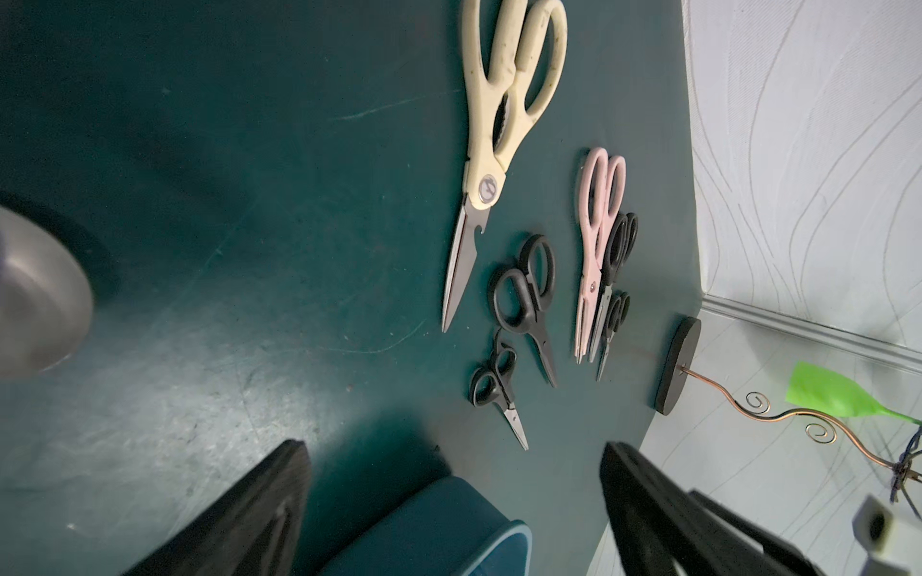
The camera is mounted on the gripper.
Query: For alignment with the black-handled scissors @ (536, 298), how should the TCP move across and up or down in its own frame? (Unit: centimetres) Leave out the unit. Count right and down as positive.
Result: 6.2, 3.8
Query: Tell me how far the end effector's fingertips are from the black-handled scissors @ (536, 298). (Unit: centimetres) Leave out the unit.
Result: 17.3
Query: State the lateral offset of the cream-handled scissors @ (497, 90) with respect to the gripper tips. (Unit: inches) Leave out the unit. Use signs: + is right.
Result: 0.9
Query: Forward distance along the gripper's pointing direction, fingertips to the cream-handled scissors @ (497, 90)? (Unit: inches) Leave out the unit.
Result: 5.3
